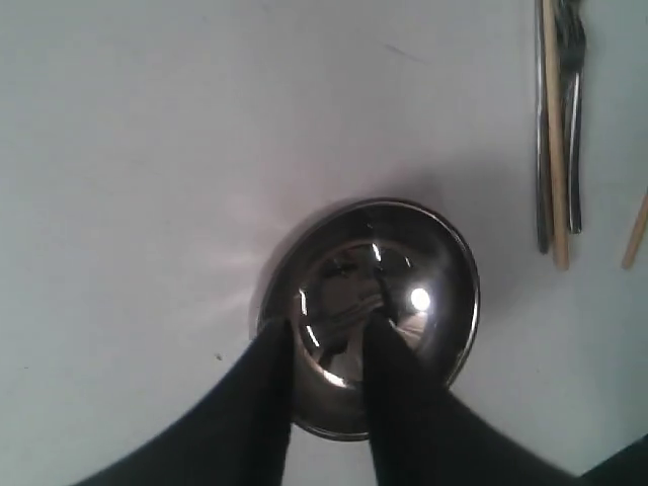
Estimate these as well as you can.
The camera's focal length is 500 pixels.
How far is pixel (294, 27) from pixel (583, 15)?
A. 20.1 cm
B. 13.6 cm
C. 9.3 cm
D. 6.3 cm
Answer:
A
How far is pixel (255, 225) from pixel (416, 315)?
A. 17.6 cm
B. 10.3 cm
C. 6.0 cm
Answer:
B
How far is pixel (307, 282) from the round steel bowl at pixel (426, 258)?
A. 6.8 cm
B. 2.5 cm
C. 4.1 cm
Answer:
A
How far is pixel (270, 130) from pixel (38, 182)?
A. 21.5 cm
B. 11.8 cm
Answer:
B
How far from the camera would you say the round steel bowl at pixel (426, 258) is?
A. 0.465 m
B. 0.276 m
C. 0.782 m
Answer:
B
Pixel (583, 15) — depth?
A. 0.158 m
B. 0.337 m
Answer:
B
